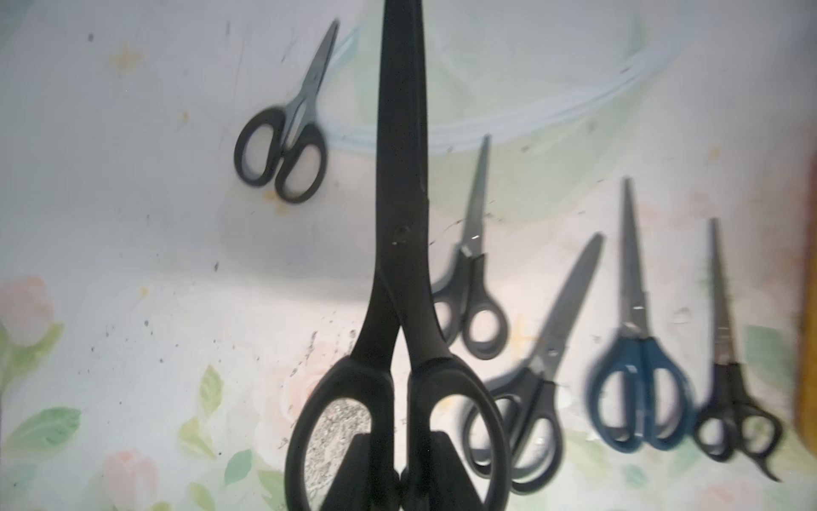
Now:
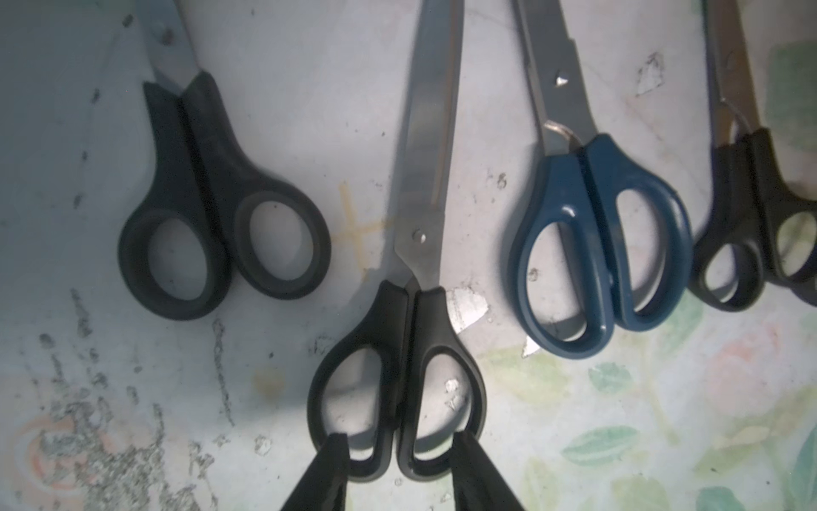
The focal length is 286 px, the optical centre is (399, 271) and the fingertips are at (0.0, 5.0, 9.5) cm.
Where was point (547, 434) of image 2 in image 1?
[589, 500]
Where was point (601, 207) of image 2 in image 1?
[648, 372]
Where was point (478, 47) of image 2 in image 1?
[601, 278]
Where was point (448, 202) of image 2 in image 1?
[569, 341]
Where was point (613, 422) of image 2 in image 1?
[632, 508]
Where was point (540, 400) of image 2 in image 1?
[589, 473]
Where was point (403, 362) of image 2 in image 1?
[523, 414]
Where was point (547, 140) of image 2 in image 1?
[624, 329]
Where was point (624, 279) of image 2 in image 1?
[653, 416]
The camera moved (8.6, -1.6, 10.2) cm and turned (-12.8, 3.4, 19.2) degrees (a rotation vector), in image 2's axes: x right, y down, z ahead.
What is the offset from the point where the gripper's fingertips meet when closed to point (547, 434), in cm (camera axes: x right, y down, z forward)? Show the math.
Same point in image 1: (589, 500)
Lens distortion: small, but non-square pixels can throw off triangulation
Depth by eye: about 12.5 cm
Right of the camera: about 6.5 cm
Down from the camera: about 6.7 cm
Offset = (right, down, depth) - fingertips = (6.5, 6.7, 12.5) - (0.0, 5.0, 9.5) = (6.5, 1.7, 3.0) cm
Between the fingers? no
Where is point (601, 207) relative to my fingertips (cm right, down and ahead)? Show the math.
Same point in image 1: (648, 372)
Lens distortion: small, but non-square pixels can throw off triangulation
Depth by eye: about 9.7 cm
Right of the camera = (x - centre x) * depth / focal length = (601 - 399) * 9.7 / 286 = 6.9 cm
Down from the camera = (y - centre y) * depth / focal length = (207 - 271) * 9.7 / 286 = -2.2 cm
Offset = (right, down, depth) - fingertips = (6.9, -2.2, 9.7) - (0.0, 5.0, 9.5) = (6.9, -7.2, 0.2) cm
Between the fingers? no
